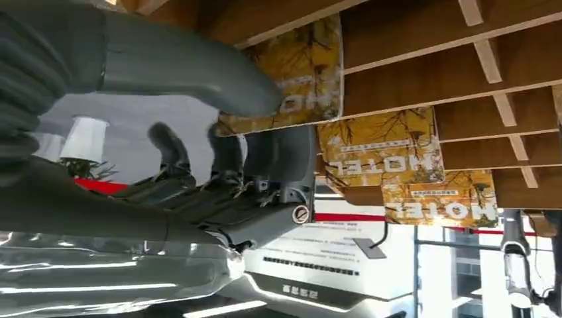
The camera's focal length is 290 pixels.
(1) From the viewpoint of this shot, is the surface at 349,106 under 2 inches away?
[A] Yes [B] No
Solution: [B] No
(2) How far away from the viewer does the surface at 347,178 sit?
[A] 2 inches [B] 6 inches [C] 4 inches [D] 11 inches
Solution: [B] 6 inches
